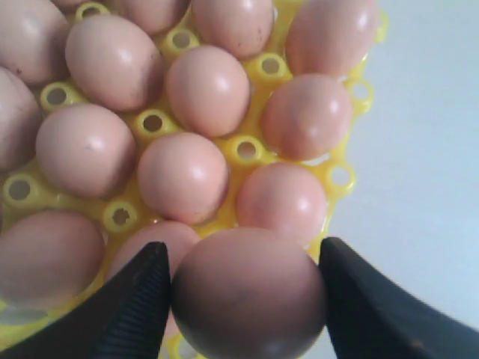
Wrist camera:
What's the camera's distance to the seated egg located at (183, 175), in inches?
6.2 in
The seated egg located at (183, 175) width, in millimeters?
42 mm
